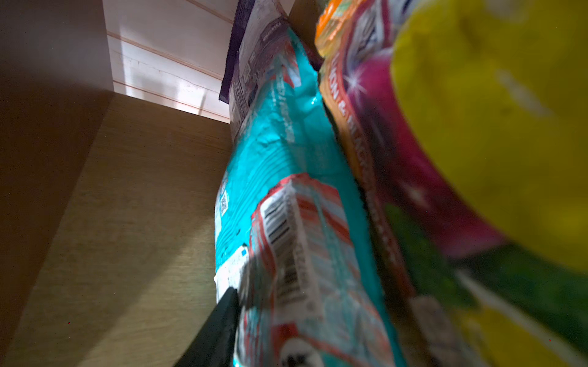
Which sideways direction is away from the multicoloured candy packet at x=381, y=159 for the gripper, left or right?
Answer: left
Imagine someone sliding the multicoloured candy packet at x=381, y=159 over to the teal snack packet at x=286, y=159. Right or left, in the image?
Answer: left
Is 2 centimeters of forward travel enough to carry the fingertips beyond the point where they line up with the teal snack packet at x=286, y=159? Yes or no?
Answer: yes
